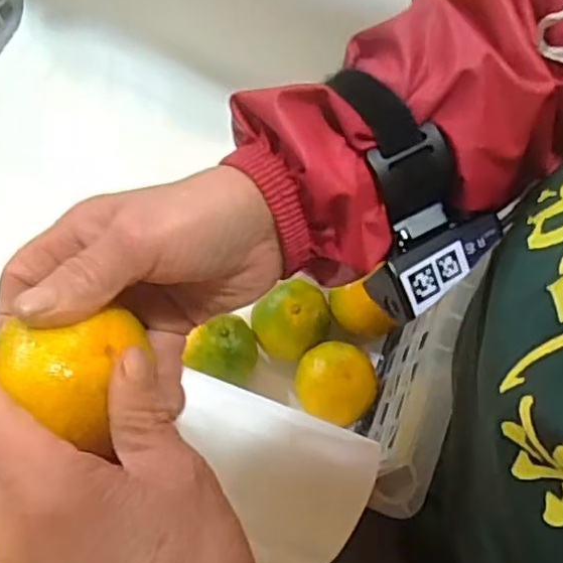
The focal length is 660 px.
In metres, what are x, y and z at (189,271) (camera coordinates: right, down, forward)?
(-0.038, -0.005, 0.273)

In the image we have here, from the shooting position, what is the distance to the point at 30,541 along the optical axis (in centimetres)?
21.0

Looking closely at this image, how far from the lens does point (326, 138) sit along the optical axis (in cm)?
27.8

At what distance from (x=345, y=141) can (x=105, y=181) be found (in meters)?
0.528

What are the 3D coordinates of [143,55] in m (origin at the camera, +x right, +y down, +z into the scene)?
(-0.140, -0.229, 0.653)

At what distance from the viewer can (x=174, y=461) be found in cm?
23.5

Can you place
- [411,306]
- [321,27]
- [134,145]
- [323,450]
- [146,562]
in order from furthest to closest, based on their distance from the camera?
[134,145], [321,27], [323,450], [411,306], [146,562]

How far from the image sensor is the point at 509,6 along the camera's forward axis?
11.57 inches

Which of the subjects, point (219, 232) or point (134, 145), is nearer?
point (219, 232)

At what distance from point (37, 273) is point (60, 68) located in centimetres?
51.1

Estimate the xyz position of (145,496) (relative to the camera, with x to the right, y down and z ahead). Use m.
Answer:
(-0.045, 0.070, 0.220)

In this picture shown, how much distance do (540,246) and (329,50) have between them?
0.349 metres

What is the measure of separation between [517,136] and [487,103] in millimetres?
21

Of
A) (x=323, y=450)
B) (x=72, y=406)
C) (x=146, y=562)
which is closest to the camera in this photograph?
(x=146, y=562)

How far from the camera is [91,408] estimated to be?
25.0 centimetres

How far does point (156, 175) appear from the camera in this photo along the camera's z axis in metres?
0.725

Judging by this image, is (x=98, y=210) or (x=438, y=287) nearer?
(x=98, y=210)

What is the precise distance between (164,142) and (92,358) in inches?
19.09

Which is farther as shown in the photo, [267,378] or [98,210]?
[267,378]

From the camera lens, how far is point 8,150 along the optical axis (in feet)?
2.817

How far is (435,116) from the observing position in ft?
0.954

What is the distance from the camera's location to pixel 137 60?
658mm

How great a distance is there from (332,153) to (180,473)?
0.141 m
